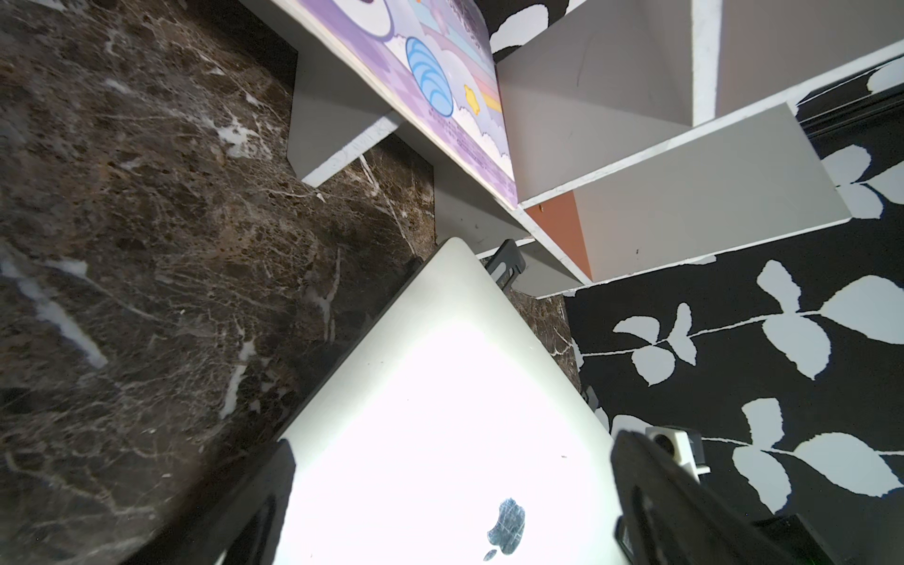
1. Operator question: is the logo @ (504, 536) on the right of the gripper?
Yes.
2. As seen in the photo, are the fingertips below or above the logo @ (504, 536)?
Above.
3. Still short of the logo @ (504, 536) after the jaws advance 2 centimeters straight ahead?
Yes.
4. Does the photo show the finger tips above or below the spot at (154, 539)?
Above.
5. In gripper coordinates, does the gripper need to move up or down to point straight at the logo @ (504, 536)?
Down.
